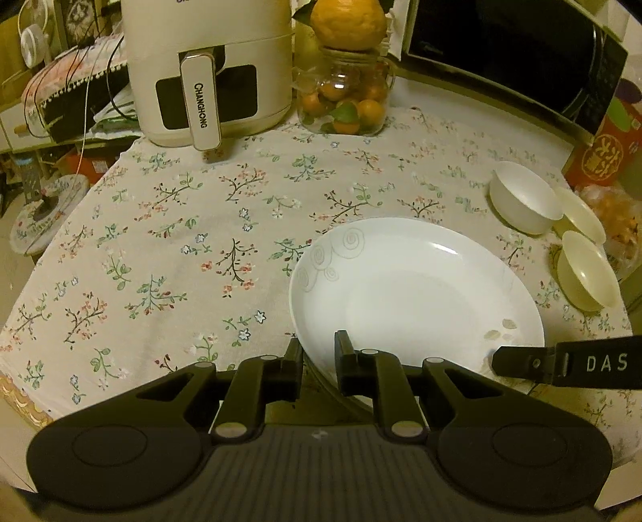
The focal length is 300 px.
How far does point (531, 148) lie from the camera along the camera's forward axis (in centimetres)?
46.6

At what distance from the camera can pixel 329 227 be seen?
0.269m

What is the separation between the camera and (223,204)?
279 mm

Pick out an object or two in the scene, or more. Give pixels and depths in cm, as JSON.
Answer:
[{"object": "tablecloth", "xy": [180, 224], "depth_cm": 26.1}]

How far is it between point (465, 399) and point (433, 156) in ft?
1.271

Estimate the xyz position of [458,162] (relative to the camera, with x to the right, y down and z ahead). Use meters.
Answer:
(0.206, -0.160, 0.381)

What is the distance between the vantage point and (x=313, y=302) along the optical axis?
0.181m

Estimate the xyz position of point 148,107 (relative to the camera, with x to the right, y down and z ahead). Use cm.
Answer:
(-21.6, -20.9, 29.0)

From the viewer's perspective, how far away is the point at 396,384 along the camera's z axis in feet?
0.260

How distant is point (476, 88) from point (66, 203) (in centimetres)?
88.2

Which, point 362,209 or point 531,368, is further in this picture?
point 362,209

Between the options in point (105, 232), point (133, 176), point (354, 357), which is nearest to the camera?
point (354, 357)

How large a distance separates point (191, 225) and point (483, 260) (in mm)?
255

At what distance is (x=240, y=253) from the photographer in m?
0.247

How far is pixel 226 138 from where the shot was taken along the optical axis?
34.6cm

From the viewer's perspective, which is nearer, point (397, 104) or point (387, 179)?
point (387, 179)

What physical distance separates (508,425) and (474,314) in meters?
0.152

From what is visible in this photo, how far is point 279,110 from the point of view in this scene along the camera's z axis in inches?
14.14
